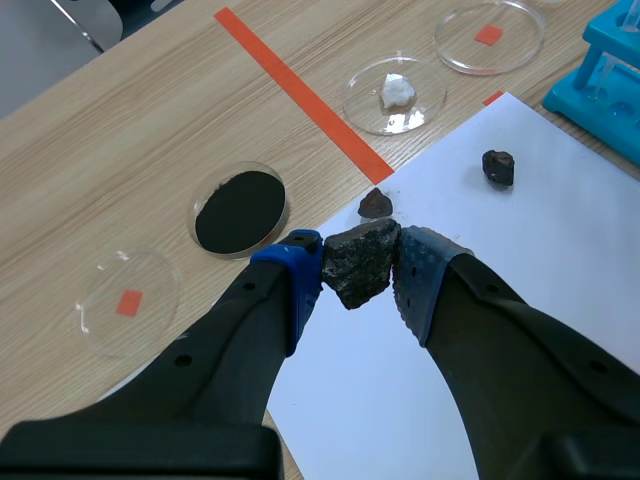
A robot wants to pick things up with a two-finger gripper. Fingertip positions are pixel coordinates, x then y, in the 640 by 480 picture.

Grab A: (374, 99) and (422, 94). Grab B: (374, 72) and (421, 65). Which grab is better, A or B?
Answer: A

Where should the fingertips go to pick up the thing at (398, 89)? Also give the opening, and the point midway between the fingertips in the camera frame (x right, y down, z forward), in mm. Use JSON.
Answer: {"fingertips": [[369, 97], [426, 89]], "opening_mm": 50, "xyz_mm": [65, -136, 346]}

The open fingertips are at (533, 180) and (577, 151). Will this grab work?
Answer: No

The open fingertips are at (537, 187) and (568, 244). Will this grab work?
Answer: No

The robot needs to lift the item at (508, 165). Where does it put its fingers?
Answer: [[473, 183], [522, 162]]

